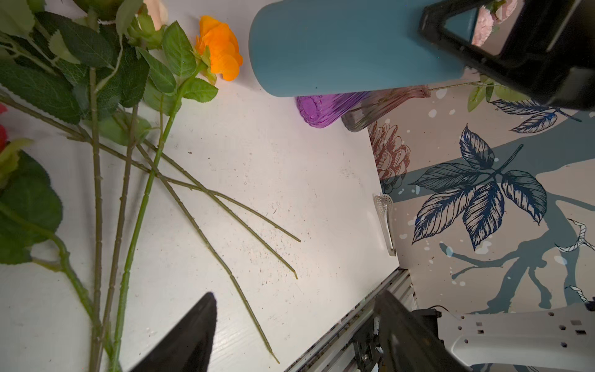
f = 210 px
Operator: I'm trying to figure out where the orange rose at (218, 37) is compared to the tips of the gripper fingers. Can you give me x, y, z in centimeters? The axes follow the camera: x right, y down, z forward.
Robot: -10.2, -22.8, 18.2
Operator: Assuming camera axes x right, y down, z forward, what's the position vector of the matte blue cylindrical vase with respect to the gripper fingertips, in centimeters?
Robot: 3.0, -16.7, 10.0
